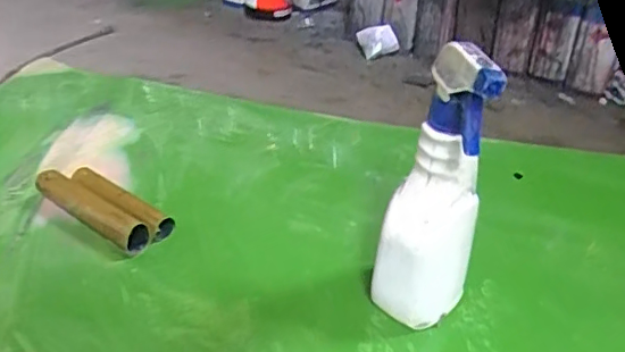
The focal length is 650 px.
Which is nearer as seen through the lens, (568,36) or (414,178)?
(414,178)

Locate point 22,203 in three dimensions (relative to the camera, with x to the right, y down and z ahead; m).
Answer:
(-0.290, 0.028, 0.654)

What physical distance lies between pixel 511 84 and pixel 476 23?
0.217 meters

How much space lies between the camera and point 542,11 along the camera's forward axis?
71.16 inches

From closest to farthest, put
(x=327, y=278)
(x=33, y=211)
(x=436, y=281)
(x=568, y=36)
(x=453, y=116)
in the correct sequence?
(x=453, y=116) → (x=436, y=281) → (x=327, y=278) → (x=33, y=211) → (x=568, y=36)

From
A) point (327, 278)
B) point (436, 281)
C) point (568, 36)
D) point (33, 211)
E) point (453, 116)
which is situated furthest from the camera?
point (568, 36)

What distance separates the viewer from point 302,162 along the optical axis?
0.727 metres

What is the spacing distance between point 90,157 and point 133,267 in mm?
222

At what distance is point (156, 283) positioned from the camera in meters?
0.560

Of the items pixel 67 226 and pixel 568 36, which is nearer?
pixel 67 226

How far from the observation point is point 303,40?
2125 mm

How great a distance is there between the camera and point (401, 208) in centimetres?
48.4

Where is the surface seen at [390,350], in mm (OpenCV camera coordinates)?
(61, 137, 515)

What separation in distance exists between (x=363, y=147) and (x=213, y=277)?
10.36 inches

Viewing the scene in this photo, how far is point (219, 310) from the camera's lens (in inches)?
21.25

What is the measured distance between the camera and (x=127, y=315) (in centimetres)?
53.4

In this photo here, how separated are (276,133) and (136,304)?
305 mm

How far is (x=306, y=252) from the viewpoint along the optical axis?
0.601 meters

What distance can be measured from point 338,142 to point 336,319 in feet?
0.912

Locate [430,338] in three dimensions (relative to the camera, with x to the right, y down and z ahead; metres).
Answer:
(0.094, 0.131, 0.524)

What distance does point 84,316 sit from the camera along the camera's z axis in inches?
21.06

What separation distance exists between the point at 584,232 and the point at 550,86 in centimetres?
131.2

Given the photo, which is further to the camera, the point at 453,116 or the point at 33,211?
the point at 33,211
